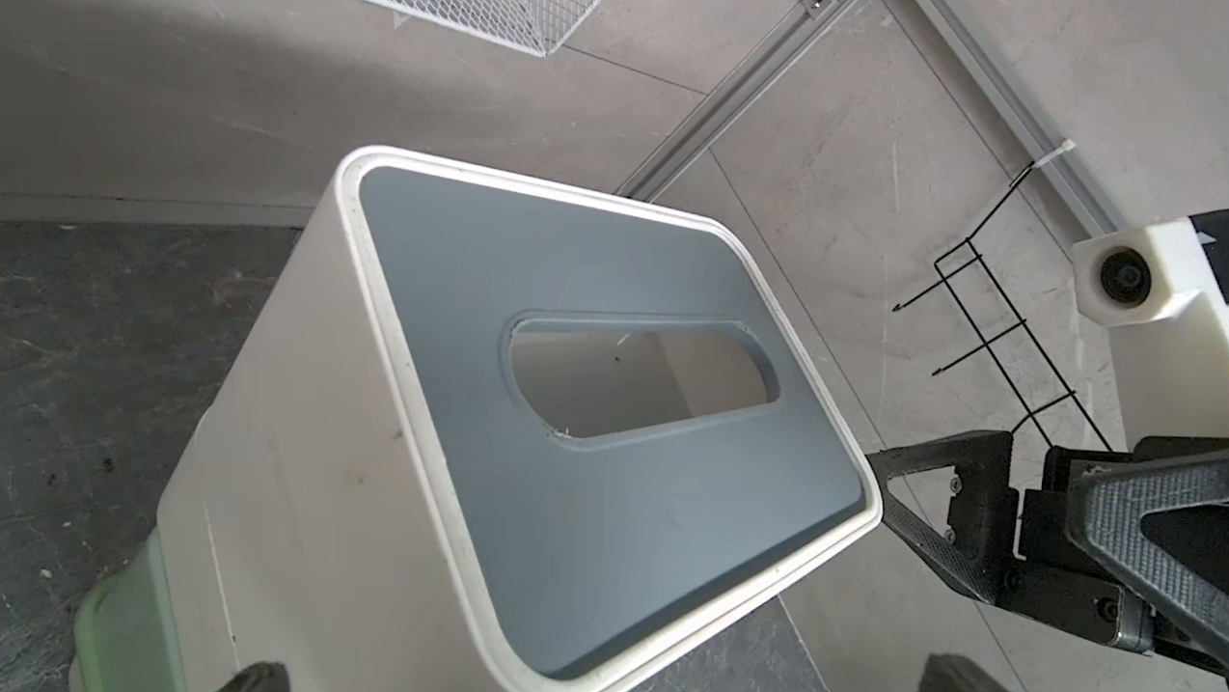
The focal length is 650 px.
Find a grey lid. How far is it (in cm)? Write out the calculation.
Position in the image: (619, 524)
Opposite edges: (469, 180), (709, 598)
Apparent size = sqrt((709 - 469)^2 + (598 - 180)^2) = 482 px
Actual size ≈ 11.3 cm
Distance from the camera = focal length * actual size / apparent size = 650 * 11.3 / 482 = 15.2 cm
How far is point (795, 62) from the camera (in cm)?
77.3
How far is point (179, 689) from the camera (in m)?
0.219
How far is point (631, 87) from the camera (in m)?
0.717
